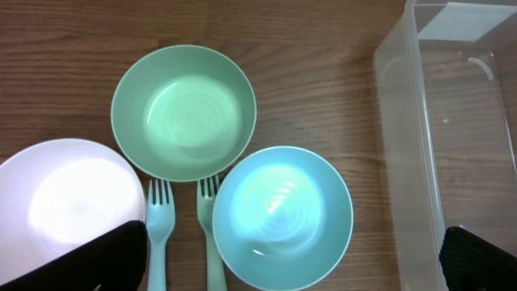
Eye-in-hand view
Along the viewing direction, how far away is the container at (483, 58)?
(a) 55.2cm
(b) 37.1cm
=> (b) 37.1cm
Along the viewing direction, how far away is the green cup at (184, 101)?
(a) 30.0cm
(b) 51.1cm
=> (a) 30.0cm
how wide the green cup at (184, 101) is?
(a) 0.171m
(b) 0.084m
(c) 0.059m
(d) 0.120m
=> (d) 0.120m
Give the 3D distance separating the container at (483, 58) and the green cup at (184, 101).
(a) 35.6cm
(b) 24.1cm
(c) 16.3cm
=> (a) 35.6cm
